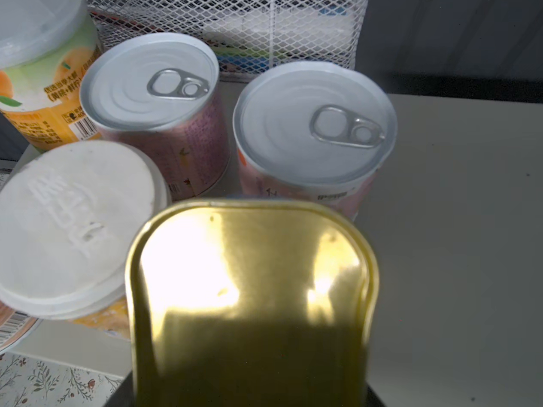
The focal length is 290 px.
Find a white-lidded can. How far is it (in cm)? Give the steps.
Pixel: (313, 119)
Edge pixels: (233, 116), (390, 151)
Span in pixels = sqrt((390 - 233)^2 + (151 - 116)^2) = 161 px
Physical span: about 7.2 cm
Distance = focal length * physical span / span in pixels = 290 * 7.2 / 161 = 13.0 cm
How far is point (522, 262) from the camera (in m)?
0.157
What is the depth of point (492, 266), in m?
0.157
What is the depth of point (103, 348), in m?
0.152
